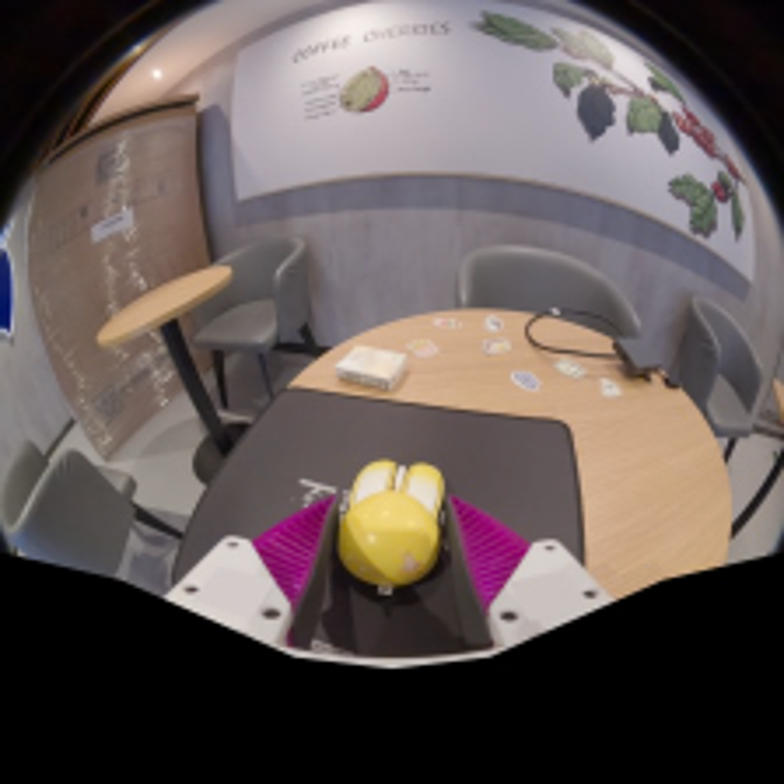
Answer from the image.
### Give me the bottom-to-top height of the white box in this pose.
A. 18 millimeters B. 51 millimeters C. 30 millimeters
A

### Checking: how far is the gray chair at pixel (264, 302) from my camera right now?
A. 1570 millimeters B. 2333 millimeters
A

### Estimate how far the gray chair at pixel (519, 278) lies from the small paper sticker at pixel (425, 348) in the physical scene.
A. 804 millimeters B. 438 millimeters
A

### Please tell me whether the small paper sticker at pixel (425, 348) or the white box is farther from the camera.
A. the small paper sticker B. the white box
A

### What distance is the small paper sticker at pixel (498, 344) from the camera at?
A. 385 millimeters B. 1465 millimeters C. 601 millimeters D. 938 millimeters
A

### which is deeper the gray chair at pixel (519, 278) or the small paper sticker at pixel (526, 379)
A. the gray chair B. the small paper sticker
A

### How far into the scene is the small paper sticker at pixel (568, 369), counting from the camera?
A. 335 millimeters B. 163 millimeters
A

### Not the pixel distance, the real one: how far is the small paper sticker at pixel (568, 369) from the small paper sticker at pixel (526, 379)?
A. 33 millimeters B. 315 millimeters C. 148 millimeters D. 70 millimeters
D

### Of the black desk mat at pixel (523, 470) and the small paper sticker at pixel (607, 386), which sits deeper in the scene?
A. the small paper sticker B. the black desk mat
A

